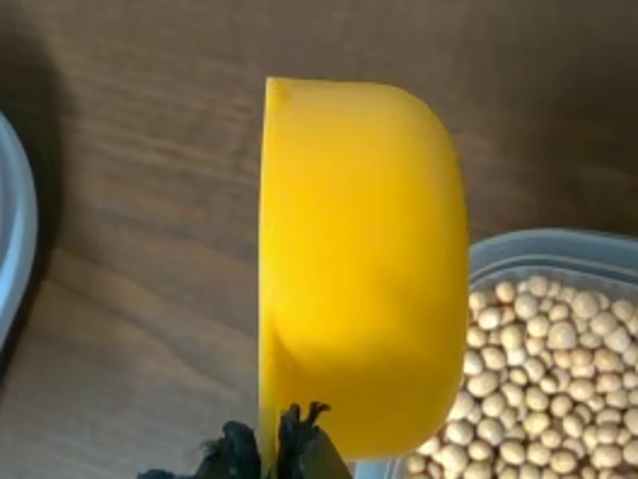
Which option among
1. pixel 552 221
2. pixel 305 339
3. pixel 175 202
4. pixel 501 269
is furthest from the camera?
pixel 175 202

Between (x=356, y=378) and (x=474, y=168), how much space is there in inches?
7.75

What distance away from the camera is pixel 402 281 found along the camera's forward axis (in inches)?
4.44

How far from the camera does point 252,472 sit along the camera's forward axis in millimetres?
88

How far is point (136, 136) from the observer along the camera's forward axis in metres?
0.32

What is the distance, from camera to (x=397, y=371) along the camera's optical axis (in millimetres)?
112

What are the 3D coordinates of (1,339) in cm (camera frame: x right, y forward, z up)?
(-12.3, 29.4, -3.9)

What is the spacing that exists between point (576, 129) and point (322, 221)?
206 millimetres

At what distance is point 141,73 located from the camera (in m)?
0.32

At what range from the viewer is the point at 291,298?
109mm

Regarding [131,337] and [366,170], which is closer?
[366,170]

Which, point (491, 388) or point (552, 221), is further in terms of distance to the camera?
point (552, 221)

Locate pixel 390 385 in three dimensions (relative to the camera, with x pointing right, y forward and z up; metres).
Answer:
(0.010, 0.113, -0.021)

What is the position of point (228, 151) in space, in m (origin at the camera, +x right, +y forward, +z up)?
(-0.037, 0.311, 0.035)

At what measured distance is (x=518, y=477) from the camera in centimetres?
22.3

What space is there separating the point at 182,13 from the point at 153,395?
159mm

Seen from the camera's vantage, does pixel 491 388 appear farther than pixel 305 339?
Yes

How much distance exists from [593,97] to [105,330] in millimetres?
203

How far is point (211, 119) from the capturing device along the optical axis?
31.5cm

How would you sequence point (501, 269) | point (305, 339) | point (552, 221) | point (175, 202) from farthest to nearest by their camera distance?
point (175, 202), point (552, 221), point (501, 269), point (305, 339)

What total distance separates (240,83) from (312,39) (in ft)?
0.11

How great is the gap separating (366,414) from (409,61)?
0.717ft

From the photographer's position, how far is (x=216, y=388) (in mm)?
291
